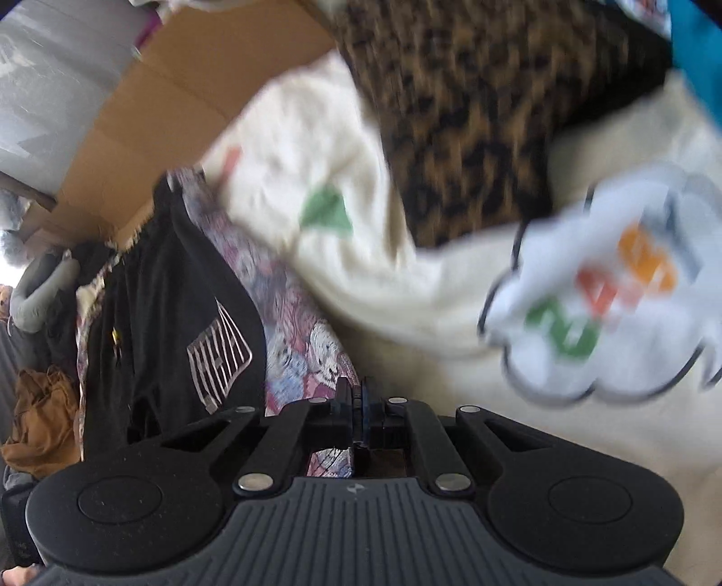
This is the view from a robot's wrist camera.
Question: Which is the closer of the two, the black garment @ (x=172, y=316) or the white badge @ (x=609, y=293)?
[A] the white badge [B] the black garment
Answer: A

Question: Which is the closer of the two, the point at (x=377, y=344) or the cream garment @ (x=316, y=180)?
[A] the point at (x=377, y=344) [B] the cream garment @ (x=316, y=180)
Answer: A

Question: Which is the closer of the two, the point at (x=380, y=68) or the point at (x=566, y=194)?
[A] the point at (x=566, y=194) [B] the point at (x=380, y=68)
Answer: A

